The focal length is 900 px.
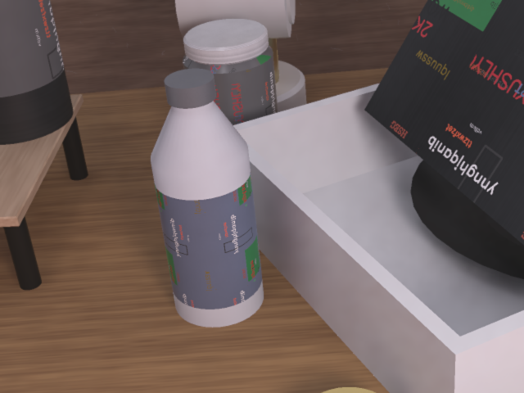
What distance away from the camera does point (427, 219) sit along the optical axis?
650 millimetres

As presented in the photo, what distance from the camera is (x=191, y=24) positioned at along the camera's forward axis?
795 millimetres

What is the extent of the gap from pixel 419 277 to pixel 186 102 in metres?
0.209

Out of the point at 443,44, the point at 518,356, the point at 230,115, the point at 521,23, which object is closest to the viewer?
the point at 518,356

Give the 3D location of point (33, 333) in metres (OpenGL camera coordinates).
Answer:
(-0.155, -0.093, -0.611)

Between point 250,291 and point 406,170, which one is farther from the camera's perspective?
point 406,170

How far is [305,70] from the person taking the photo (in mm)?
1206

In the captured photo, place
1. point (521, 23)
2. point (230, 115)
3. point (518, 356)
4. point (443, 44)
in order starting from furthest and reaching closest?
1. point (230, 115)
2. point (443, 44)
3. point (521, 23)
4. point (518, 356)

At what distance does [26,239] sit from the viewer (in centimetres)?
63.7

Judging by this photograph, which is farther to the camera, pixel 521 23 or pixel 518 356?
pixel 521 23

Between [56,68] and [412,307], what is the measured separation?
36.8 cm

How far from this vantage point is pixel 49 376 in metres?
0.572

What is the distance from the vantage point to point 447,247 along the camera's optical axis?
2.131 feet

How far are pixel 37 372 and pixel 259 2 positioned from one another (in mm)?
372

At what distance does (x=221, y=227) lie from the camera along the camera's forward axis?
0.562 metres

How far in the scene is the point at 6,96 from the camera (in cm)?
68.6

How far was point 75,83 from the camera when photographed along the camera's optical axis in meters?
1.214

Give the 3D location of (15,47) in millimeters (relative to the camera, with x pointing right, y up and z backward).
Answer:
(-184, 111, -671)

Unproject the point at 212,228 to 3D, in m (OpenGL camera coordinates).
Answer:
(-0.031, -0.020, -0.560)

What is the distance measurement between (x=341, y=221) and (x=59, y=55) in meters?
0.258

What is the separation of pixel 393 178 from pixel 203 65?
180 millimetres

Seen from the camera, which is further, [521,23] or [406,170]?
[406,170]

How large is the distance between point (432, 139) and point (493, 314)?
0.130 m
